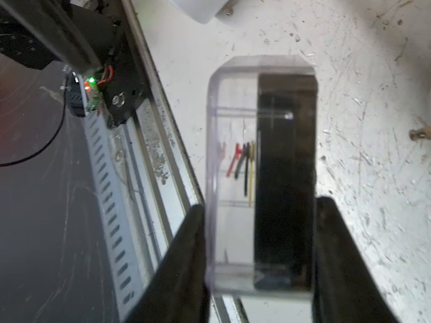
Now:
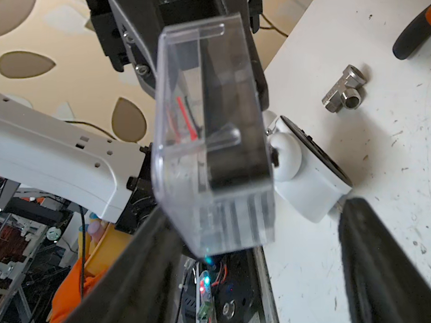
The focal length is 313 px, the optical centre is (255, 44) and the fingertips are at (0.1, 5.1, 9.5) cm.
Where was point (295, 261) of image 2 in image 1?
[182, 56]
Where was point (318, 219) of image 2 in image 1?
[206, 20]
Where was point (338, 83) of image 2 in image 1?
out of view
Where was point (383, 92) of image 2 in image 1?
out of view
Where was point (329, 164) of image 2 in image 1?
out of view
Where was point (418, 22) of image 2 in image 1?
out of view
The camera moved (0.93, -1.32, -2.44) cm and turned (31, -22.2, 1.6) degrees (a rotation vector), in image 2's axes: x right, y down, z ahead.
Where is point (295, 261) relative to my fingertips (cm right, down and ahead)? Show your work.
In image 1: (182, 56)
Lens distortion: small, but non-square pixels can throw off triangulation
Depth by eye: about 29.2 cm
Right of the camera: about 3.8 cm
Down from the camera: about 18.9 cm
Offset = (right, down, depth) - fingertips = (3.8, 18.9, 29.2) - (0.1, 5.1, 9.5) = (3.7, 13.8, 19.7) cm
Is that point where the fingertips would close? no
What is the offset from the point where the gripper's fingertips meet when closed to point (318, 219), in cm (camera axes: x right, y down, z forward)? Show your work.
In image 1: (206, 20)
Lens distortion: small
Without the rotation = (206, 20) rotated by (-31, 22.2, -1.6) degrees = (336, 204)
Disparity in x = 336 - 318 = 18 px
Pixels from centre = 336 - 255 = 81 px
Depth = (focal length * move right - pixels from centre * move ahead) / disparity = (313 * 0.93 - 81 * (-2.44)) / 18 = (291.09 - (-197.64)) / 18 = 488.73 / 18 = 27.2 cm
Right of the camera: about 5.5 cm
Down from the camera: about 14.2 cm
Offset = (right, down, depth) - fingertips = (5.5, 14.2, 27.2) - (0.1, 5.1, 9.5) = (5.4, 9.1, 17.7) cm
Is that point where the fingertips would close? no
